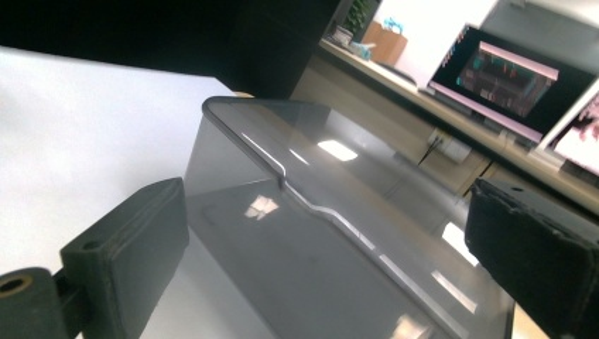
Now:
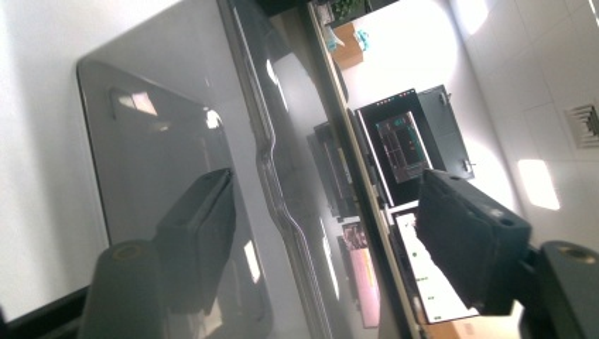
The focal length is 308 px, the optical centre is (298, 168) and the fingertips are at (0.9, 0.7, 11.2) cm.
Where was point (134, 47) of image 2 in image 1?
[197, 175]
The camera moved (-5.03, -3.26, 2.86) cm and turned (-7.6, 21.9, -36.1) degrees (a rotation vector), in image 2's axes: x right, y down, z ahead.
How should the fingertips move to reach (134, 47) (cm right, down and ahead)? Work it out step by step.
Match in image 1: (197, 175)
Lens distortion: small
Without the rotation = (197, 175) rotated by (7.6, -21.9, 36.1) degrees = (79, 14)
Shift in x = 79 - 134 = -55 px
Pixels from centre = 79 - 298 = -219 px
Depth = (focal length × move right - pixels from centre × move ahead) / shift = (308 × (-5.03) - (-219) × 2.86) / (-55) = (-1549.24 - (-626.34)) / (-55) = -922.9 / (-55) = 16.8 cm
Right of the camera = (x - centre x) × depth / focal length = (134 - 298) × 16.8 / 308 = -8.9 cm
Down from the camera = (y - centre y) × depth / focal length = (47 - 168) × 16.8 / 308 = -6.6 cm
Offset = (right, down, depth) - fingertips = (-8.9, -6.6, 16.8) - (0.9, 0.7, 11.2) = (-9.8, -7.3, 5.6) cm
Between the fingers? no
